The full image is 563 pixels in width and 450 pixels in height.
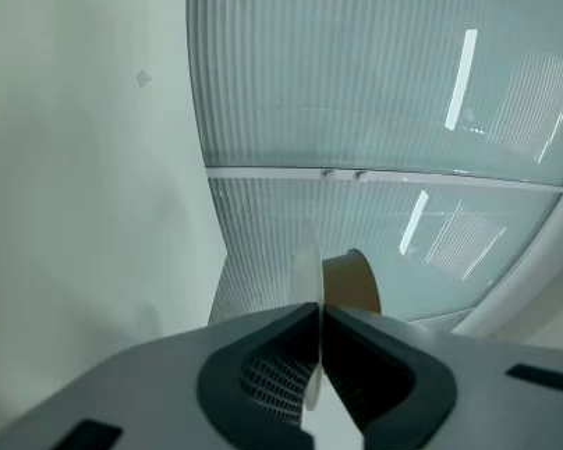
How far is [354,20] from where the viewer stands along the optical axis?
0.328 metres

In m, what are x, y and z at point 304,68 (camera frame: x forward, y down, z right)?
(0.419, -0.368, 0.043)

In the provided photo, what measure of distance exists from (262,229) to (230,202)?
14.6 centimetres

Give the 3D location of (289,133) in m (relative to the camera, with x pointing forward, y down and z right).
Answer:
(0.530, -0.245, 0.015)

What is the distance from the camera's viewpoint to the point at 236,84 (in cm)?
45.5

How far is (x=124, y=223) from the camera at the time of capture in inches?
10.60

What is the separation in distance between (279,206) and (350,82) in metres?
0.419

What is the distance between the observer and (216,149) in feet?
1.874

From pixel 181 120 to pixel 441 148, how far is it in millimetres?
699

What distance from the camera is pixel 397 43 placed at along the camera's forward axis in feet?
1.132

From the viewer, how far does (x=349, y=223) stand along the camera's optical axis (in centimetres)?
71.0

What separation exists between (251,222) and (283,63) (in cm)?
49.1

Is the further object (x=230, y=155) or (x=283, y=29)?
(x=230, y=155)

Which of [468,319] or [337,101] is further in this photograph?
[468,319]

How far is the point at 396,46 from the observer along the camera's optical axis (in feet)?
1.147

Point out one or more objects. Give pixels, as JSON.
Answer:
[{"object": "bowl", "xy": [353, 279]}, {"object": "plate", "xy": [308, 272]}]

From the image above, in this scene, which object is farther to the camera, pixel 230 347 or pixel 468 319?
pixel 468 319

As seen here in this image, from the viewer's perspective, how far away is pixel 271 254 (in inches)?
32.48
